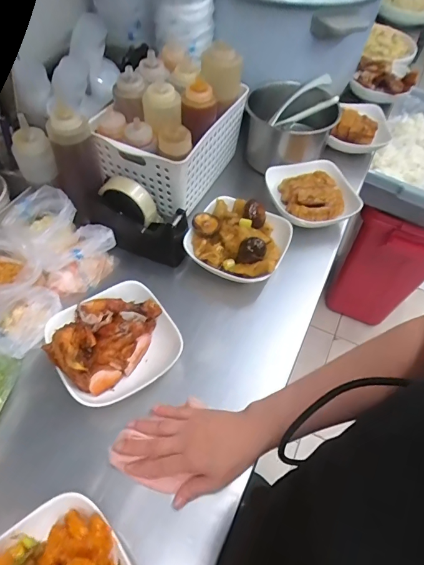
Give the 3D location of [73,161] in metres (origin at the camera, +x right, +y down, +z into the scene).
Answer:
(-0.204, -0.177, 0.568)

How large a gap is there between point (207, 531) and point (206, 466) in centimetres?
25.2

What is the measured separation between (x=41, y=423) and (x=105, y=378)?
155mm

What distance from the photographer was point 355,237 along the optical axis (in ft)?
3.97

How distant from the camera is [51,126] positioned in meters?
0.53

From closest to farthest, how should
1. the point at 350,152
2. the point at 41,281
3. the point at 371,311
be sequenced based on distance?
the point at 41,281 → the point at 350,152 → the point at 371,311

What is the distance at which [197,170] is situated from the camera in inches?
24.56

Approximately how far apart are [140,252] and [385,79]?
875 millimetres

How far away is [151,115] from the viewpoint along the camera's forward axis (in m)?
0.58

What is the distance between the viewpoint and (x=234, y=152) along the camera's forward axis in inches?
30.08

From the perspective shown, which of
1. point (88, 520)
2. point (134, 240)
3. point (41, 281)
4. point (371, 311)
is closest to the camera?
point (88, 520)

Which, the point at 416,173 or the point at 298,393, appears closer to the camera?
the point at 298,393

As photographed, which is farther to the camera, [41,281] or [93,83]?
[93,83]

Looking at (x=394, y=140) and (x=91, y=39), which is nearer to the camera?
(x=91, y=39)

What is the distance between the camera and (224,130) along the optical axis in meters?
0.67

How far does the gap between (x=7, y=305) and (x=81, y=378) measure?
14.2cm

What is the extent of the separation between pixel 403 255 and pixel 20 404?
3.611 feet

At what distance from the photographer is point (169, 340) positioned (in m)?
0.51

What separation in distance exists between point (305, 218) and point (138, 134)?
0.960 ft

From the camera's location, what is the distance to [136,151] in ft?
1.84

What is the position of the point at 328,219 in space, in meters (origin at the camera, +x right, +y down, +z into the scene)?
(0.194, -0.106, 0.645)

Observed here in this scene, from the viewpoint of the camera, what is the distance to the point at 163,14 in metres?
0.68

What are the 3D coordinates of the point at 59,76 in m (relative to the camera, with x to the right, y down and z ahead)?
(-0.246, -0.333, 0.624)
